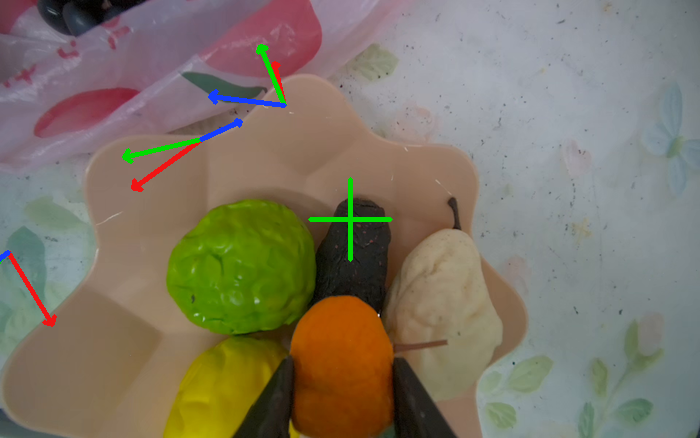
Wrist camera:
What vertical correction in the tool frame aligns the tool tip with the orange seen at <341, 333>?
1.8 cm up
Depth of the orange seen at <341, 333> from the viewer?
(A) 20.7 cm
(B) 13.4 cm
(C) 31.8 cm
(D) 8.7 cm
D
